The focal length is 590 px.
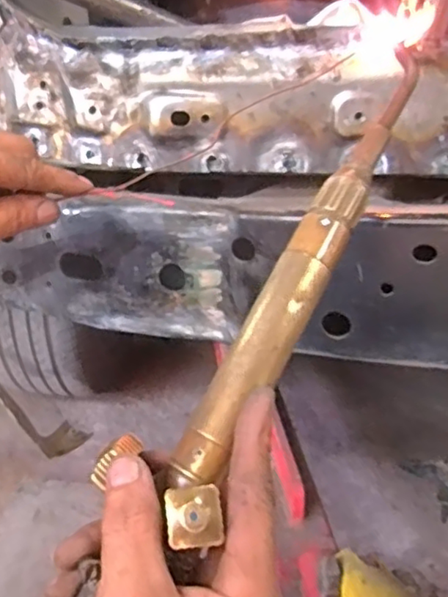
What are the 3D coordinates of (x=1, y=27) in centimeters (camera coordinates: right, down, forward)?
(-19.3, -23.8, 47.0)

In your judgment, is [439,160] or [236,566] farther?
[439,160]

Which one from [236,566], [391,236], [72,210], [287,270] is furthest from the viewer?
[72,210]

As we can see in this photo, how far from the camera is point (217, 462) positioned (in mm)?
275

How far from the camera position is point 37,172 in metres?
0.327

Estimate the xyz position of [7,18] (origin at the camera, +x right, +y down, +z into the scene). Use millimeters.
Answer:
(-187, -244, 467)

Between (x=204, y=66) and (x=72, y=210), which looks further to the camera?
(x=72, y=210)

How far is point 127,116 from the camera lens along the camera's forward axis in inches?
17.90

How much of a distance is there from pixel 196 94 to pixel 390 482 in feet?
3.386

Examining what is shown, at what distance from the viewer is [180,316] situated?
48.6 centimetres

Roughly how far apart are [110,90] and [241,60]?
10.7 centimetres

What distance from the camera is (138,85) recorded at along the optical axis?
44.4 cm

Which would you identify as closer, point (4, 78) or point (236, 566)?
point (236, 566)

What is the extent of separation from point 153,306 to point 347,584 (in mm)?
334

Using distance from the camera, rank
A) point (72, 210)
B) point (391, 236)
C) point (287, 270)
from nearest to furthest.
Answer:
point (287, 270) → point (391, 236) → point (72, 210)

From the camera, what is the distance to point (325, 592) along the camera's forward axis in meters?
0.614

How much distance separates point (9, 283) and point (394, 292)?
321mm

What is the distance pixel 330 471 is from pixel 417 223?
97.3 centimetres

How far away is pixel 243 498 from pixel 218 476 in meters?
0.025

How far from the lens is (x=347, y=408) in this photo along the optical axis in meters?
1.596

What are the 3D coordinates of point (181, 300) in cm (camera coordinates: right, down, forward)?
(-3.7, 0.0, 47.9)

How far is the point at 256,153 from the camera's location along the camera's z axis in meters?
0.443

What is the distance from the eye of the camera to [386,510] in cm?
119.4
